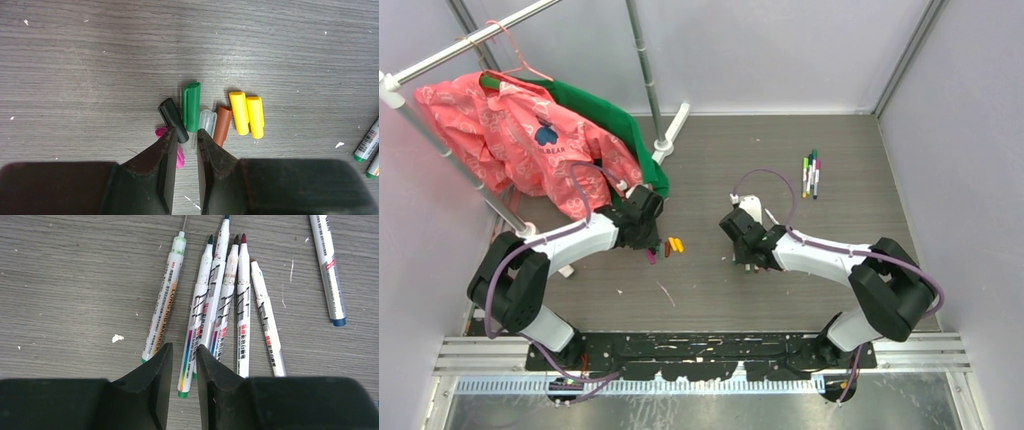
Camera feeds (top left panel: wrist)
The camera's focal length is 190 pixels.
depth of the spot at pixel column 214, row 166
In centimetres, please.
I'd say 7 cm.
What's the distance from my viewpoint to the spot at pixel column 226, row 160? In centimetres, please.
It's about 8 cm away.
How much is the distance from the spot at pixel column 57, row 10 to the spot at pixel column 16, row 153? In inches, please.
roughly 5 in
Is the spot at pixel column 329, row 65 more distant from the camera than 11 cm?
yep
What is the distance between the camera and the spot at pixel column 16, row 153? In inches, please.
The depth is 6 in.
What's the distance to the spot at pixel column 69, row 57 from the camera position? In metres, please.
That's 0.14 m.
